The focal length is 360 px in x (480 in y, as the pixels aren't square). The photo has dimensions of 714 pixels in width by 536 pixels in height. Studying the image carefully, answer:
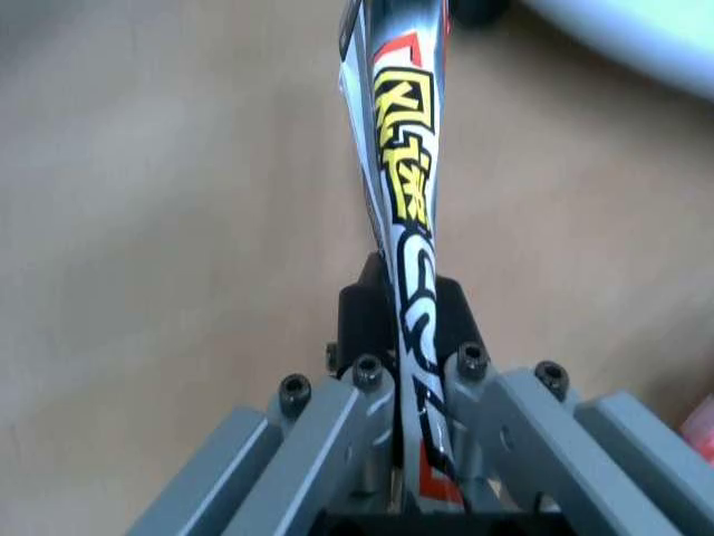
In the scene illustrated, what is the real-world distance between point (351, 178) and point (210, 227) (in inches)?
3.65

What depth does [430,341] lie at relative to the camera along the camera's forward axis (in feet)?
0.325

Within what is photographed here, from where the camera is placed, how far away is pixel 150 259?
0.215 metres

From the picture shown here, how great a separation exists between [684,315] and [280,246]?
0.770 ft

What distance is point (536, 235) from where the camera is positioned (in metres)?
0.224

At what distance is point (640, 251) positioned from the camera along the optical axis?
220 millimetres

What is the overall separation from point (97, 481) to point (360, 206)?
0.175m

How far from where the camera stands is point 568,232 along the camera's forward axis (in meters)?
0.225

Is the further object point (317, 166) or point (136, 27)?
point (136, 27)

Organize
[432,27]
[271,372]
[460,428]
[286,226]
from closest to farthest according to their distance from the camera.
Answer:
[460,428]
[432,27]
[271,372]
[286,226]

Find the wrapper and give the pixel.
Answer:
(406, 235)

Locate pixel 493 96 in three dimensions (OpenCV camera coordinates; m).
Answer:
(0.105, -0.099, 0.272)

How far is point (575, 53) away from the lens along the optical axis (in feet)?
0.958

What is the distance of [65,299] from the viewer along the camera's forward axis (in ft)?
0.672

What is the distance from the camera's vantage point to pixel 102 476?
17.0cm

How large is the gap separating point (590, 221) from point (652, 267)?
0.126 feet

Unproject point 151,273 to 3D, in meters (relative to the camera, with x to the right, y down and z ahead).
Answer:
(-0.119, 0.001, 0.212)

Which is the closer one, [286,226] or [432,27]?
[432,27]
